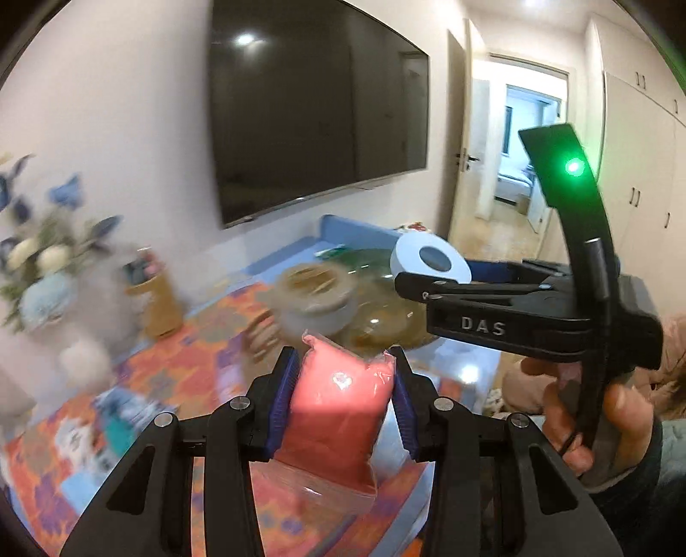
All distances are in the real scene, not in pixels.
Question: What's the distance between the spot at pixel (x=332, y=353) and the spot at pixel (x=469, y=118)? A rough figure will do.
Answer: 181 cm

Question: What's the distance between the spot at pixel (x=535, y=354) and the spot at pixel (x=376, y=129)? A rough figure will do.
Answer: 77 cm

Question: What's the distance between the spot at pixel (x=347, y=438) and the spot at pixel (x=413, y=194)? A rough figure will do.
Answer: 139 cm

Question: From this vantage point, how far off is the spot at pixel (x=469, y=118)? A rough figure will do.
Answer: 128 cm

